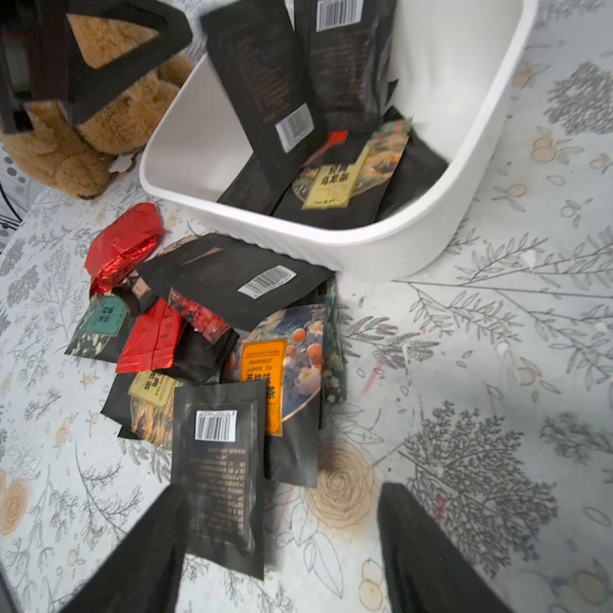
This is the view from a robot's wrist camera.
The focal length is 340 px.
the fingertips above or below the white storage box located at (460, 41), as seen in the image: below
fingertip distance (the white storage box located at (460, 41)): 24.8 cm
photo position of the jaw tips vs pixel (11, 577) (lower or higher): higher
